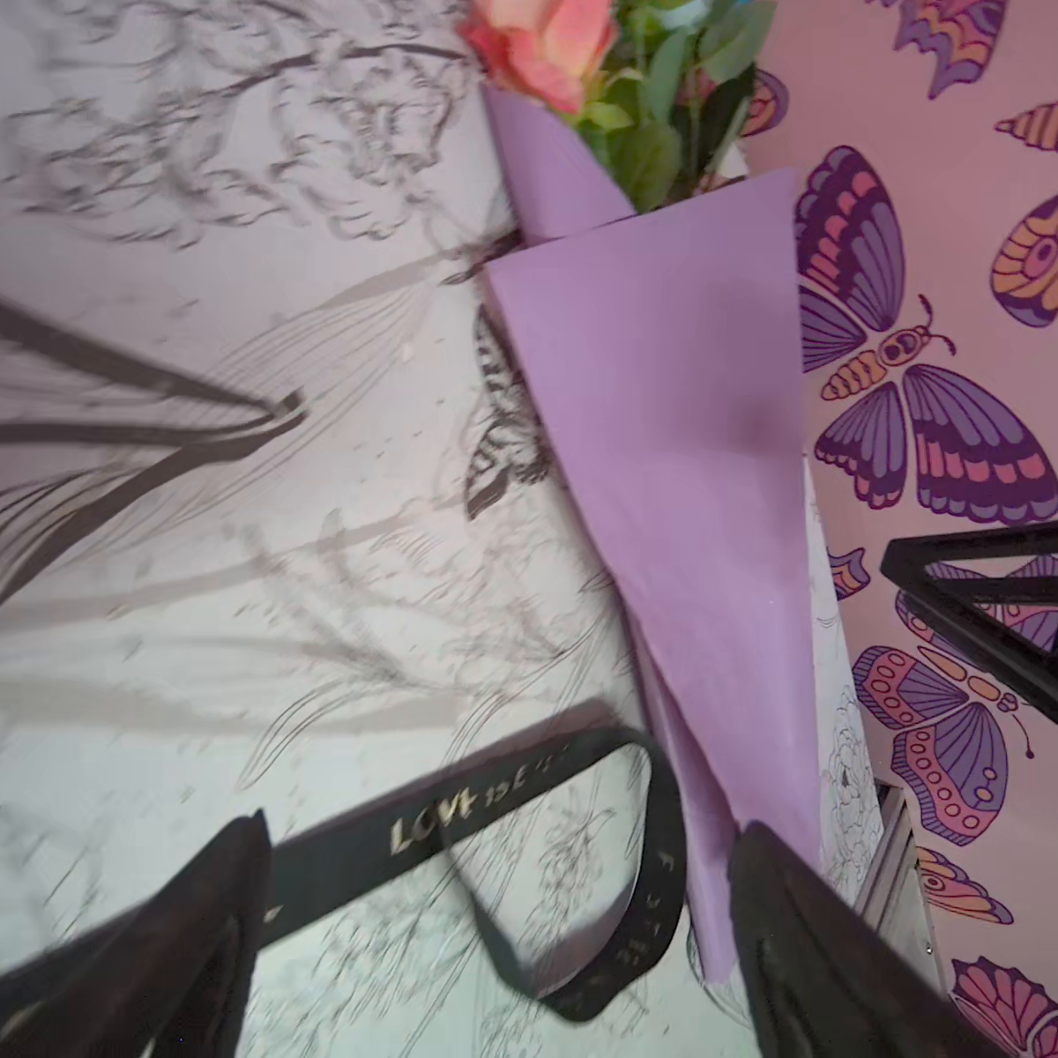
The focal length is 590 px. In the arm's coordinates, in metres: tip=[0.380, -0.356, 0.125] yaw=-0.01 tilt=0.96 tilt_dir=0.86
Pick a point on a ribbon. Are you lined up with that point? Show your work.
Ribbon: pixel (443, 826)
Where the gripper would land if lowered straight down: (227, 767)
Error right in the image ≈ 0.079 m
Error up in the image ≈ -0.028 m
Image right, in the arm's axes = (cos(yaw), sin(yaw)) = (cos(-0.01), sin(-0.01)) = (1.000, -0.010)
Image up, in the arm's axes = (-sin(yaw), cos(yaw)) = (0.010, 1.000)
Move = error right · image right + error up · image up = 0.079 · (1.000, -0.010) + (-0.028) · (0.010, 1.000) = (0.079, -0.029) m
Goal = tip + move = (0.380, -0.356) + (0.079, -0.029) = (0.459, -0.385) m
Distance to move = √(0.079² + (-0.029)²) = 0.084 m
Lined up (within 0.02 m)? 0.084 ≥ 0.02, so no
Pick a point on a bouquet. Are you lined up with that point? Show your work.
Bouquet: pixel (673, 438)
Where the gripper would land if lowered straight down: (227, 767)
Error right in the image ≈ 0.212 m
Error up in the image ≈ 0.137 m
Image right, in the arm's axes = (cos(yaw), sin(yaw)) = (cos(-0.01), sin(-0.01)) = (1.000, -0.010)
Image up, in the arm's axes = (-sin(yaw), cos(yaw)) = (0.010, 1.000)
Move = error right · image right + error up · image up = 0.212 · (1.000, -0.010) + 0.137 · (0.010, 1.000) = (0.213, 0.135) m
Goal = tip + move = (0.380, -0.356) + (0.213, 0.135) = (0.593, -0.221) m
Distance to move = √(0.213² + 0.135²) = 0.252 m
Lined up (within 0.02 m)? 0.252 ≥ 0.02, so no
